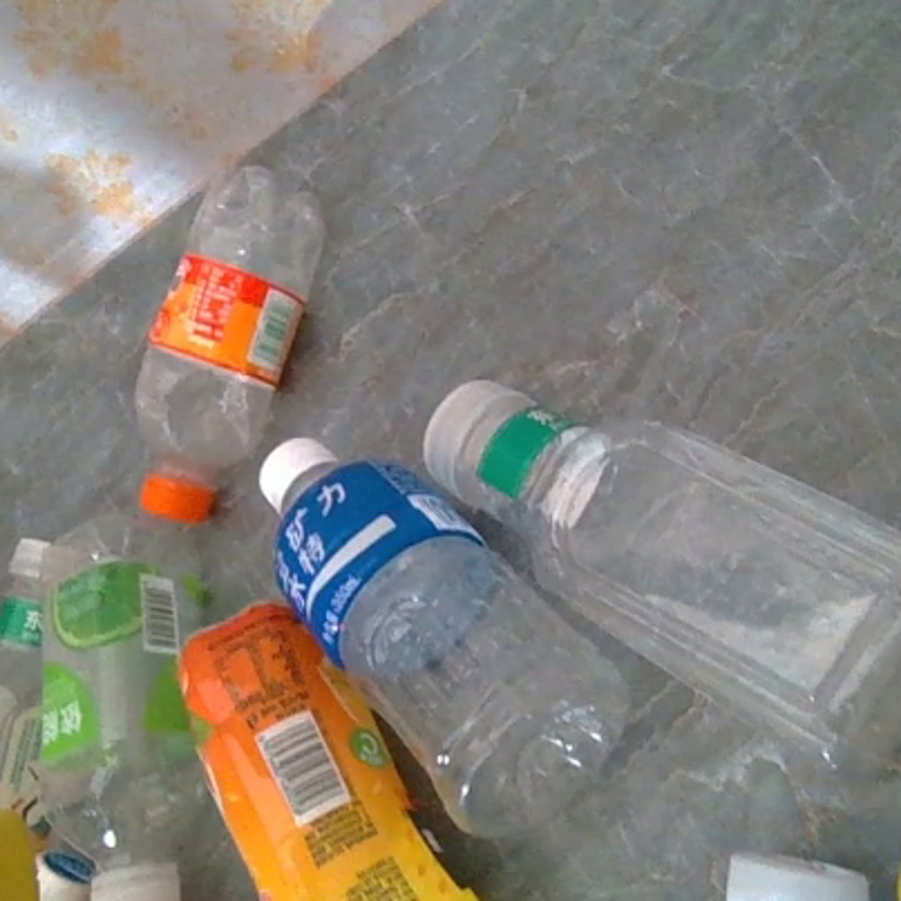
Input: How much further along its pointing direction must the tool tip go to reach the level of the blue-labelled bottle seen at (492,689)?
(A) 23.7 centimeters
(B) 12.4 centimeters
Output: (B)
Input: From the jaws, how far left or right is the white-capped bottle seen at (772,595)?
(A) right by 7.2 centimeters
(B) left by 7.2 centimeters
Output: (A)
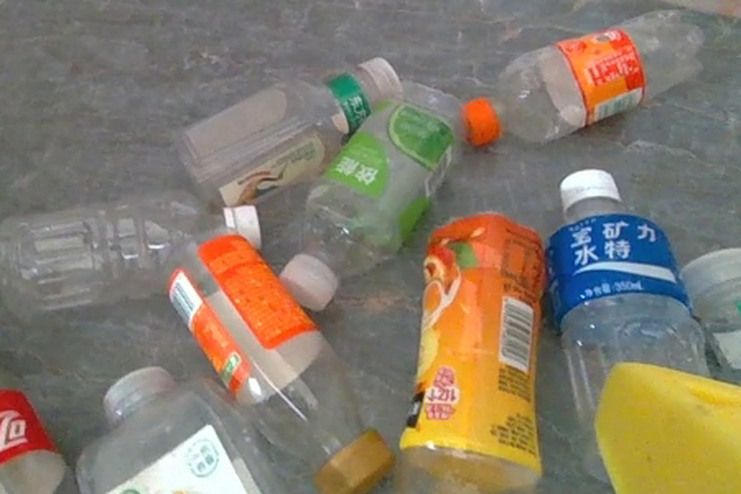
Input: How much further along its pointing direction must the tool tip go to reach the level of the white-capped bottle seen at (270,142)?
(A) 31.8 centimeters
(B) 15.2 centimeters
(C) 22.0 centimeters
Output: (A)
Input: From the jaws, how far left or right is the blue-labelled bottle seen at (618,293)?
(A) left by 16.3 centimeters
(B) right by 16.3 centimeters
Output: (B)
